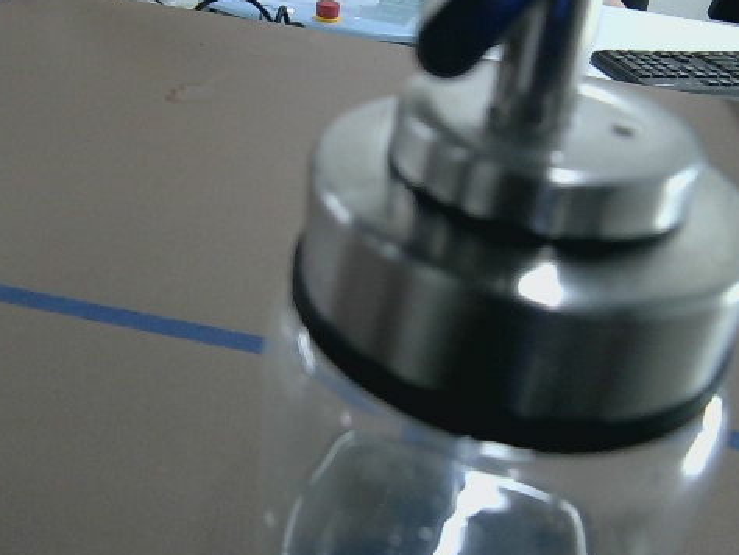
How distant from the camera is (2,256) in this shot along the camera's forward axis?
324 millimetres

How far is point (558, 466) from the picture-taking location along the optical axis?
131 millimetres

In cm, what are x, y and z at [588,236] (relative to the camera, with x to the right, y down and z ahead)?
(2.1, -0.4, 7.0)

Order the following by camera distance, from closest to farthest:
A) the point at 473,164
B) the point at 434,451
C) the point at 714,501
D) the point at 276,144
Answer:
the point at 473,164
the point at 434,451
the point at 714,501
the point at 276,144

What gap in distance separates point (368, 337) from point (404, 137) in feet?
0.070

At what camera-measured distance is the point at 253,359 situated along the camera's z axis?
0.290 m

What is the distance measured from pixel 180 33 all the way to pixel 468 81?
1.812 ft

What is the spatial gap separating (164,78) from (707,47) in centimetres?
89.1

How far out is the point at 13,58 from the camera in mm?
503

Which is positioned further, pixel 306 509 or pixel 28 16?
pixel 28 16

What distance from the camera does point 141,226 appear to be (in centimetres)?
35.5

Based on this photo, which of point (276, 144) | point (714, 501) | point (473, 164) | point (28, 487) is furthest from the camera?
point (276, 144)

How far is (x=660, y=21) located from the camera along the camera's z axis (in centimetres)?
116.5

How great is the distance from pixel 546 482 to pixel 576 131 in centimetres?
7.5

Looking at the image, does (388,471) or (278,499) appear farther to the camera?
(278,499)

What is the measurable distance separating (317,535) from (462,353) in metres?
0.107

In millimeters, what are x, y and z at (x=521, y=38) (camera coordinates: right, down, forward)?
(15, -24, 72)

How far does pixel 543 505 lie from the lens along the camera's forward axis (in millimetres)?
131

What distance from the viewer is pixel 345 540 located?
147 millimetres

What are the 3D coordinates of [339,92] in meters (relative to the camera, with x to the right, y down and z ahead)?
(-0.022, -0.134, 0.521)

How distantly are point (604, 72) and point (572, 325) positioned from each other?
0.946 m

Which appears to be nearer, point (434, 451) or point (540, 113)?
point (540, 113)

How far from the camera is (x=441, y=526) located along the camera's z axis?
12.8 cm
